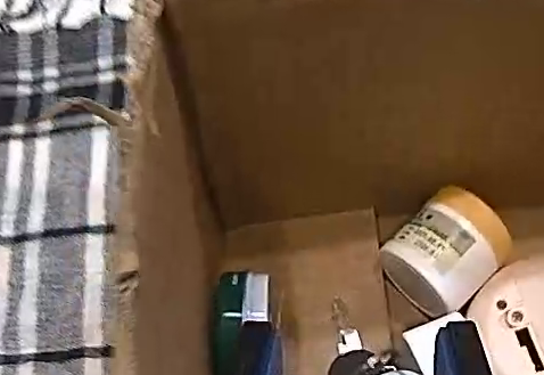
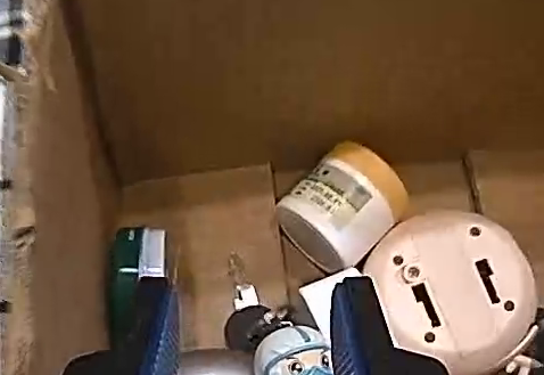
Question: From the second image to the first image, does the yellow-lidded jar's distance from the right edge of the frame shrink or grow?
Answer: shrink

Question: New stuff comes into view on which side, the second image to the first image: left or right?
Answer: left

